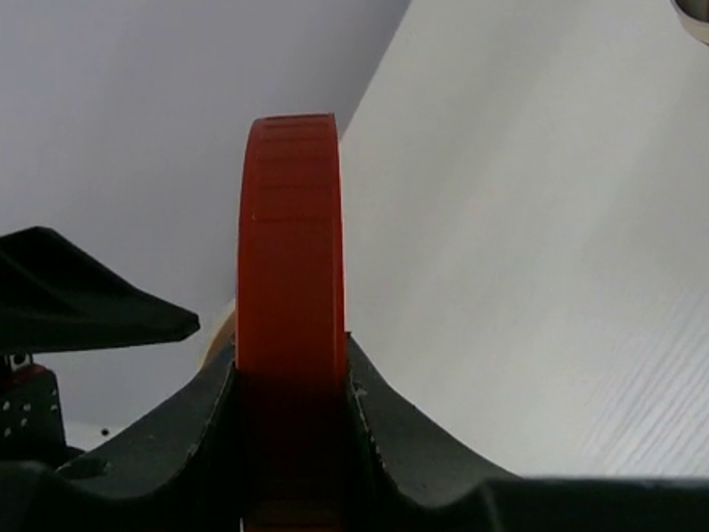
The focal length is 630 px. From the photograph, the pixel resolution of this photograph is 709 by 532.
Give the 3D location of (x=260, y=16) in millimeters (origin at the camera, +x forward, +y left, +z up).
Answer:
(741, 114, 300)

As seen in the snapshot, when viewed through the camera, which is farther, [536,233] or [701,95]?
[536,233]

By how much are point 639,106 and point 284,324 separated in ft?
1.290

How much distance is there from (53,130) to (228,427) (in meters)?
0.724

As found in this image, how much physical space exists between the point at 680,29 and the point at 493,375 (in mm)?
264

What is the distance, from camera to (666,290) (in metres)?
0.378

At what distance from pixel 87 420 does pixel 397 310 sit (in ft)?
1.825

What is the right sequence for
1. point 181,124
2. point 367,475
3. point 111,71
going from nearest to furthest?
1. point 367,475
2. point 111,71
3. point 181,124

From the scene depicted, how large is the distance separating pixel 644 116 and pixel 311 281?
15.02 inches

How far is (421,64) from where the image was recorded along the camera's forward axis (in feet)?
2.194

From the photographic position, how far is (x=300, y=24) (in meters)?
0.765

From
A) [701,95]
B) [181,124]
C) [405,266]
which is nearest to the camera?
[701,95]

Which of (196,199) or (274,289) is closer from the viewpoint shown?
(274,289)

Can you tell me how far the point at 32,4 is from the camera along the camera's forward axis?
25.27 inches

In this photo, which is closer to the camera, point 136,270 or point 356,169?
point 356,169

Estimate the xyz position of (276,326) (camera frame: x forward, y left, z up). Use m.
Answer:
(0.114, 0.014, -0.011)

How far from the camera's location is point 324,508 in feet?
0.376

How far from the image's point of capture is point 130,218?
785mm

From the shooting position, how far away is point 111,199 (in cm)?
76.4

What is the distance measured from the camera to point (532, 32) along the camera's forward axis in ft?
1.769

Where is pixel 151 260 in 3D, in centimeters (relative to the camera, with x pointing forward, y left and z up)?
(81.8, 27.1, 0.7)

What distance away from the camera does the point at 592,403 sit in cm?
39.6

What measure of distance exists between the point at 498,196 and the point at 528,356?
0.456ft
